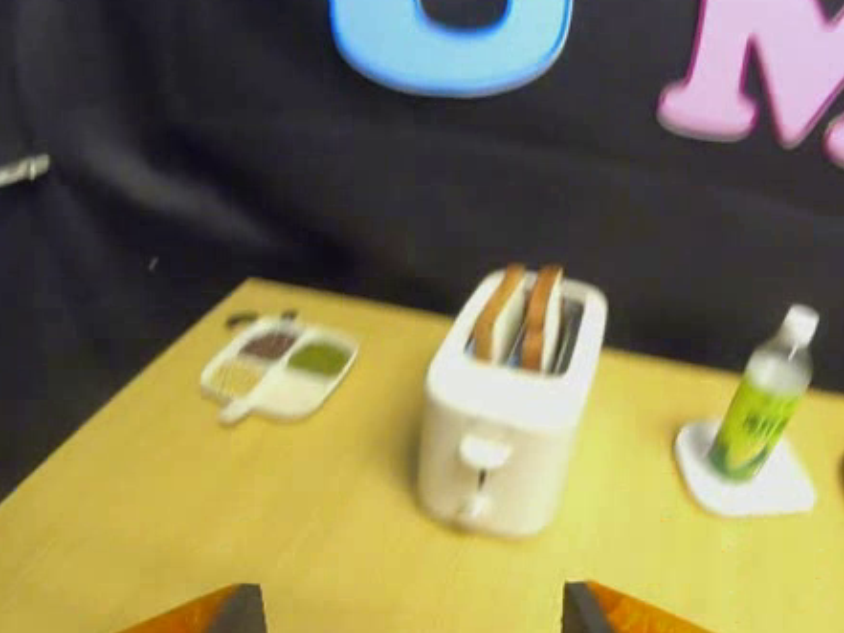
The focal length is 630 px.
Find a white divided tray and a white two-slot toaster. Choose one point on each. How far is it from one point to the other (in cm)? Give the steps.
White divided tray: at (280, 370), depth ~ 73.6 cm
White two-slot toaster: at (511, 423), depth ~ 44.8 cm
Offset across the image ~ 24.1 cm
Depth offset = 73.6 - 44.8 = 28.8 cm
Total distance = sqrt(offset across the image**2 + depth offset**2) = sqrt(24.1**2 + 28.8**2) = 37.6 cm
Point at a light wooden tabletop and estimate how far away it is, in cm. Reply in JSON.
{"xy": [110, 534], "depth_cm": 50.3}
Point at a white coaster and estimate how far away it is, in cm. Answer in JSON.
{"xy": [756, 496], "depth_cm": 55.6}
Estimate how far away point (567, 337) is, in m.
0.549
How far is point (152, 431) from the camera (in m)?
0.641
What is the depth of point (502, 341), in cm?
52.0
